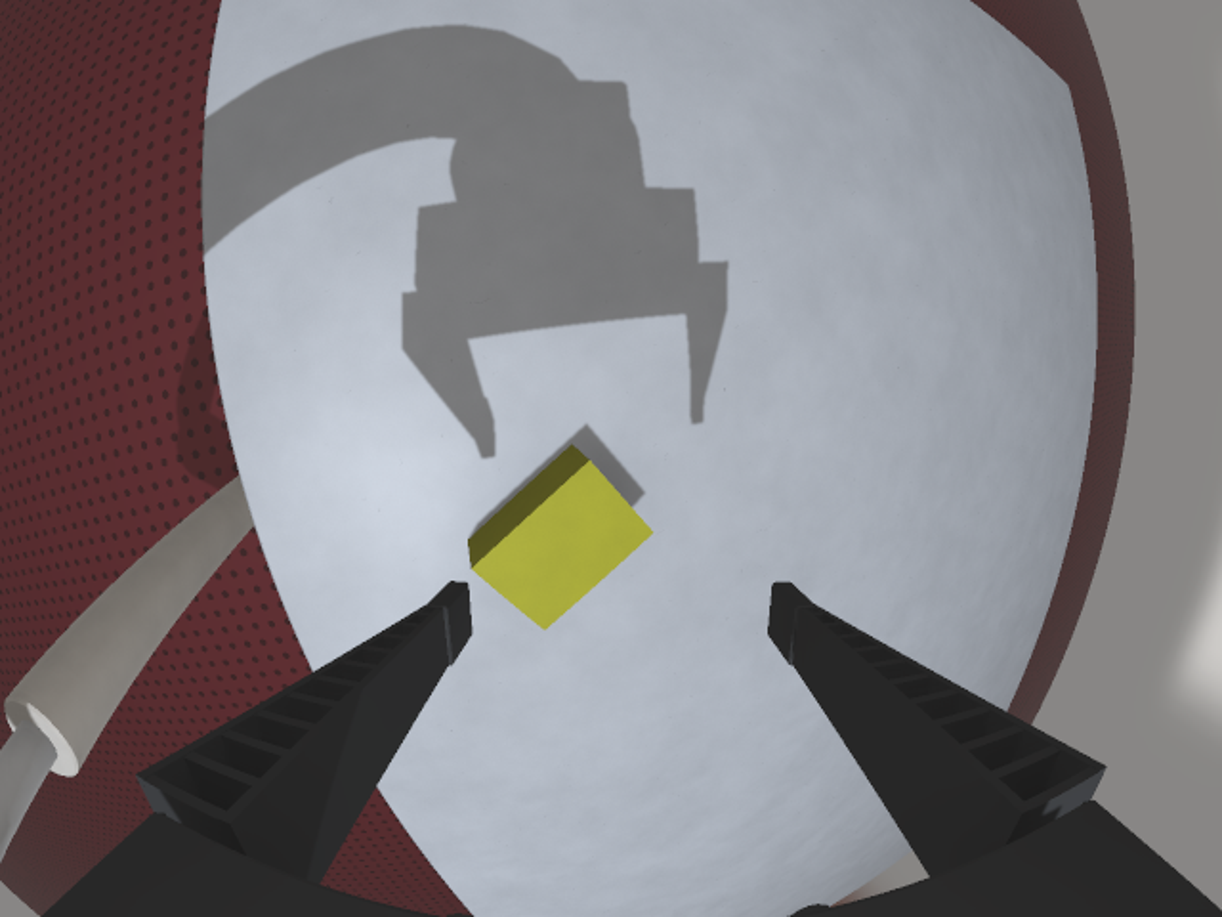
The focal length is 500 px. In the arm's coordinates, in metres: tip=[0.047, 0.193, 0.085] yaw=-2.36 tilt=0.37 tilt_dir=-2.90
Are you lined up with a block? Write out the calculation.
Block: pixel (556, 539)
Where the gripper would land: (559, 516)
Offset right in the image ~ -0.002 m
Offset up in the image ~ -0.012 m
Image right, in the arm's axes = (cos(yaw), sin(yaw)) = (cos(-2.36), sin(-2.36)) = (-0.710, -0.704)
Image up, in the arm's axes = (-sin(yaw), cos(yaw)) = (0.704, -0.710)
Move = offset right * image right + offset up * image up = -0.002 * (-0.710, -0.704) + (-0.012) * (0.704, -0.710) = (-0.007, 0.010) m
Goal = tip + move = (0.047, 0.193) + (-0.007, 0.010) = (0.040, 0.203) m
Distance to move = sqrt((-0.007)**2 + 0.010**2) = 0.012 m
Lined up (within 0.02 m)? 0.012 < 0.02, so yes
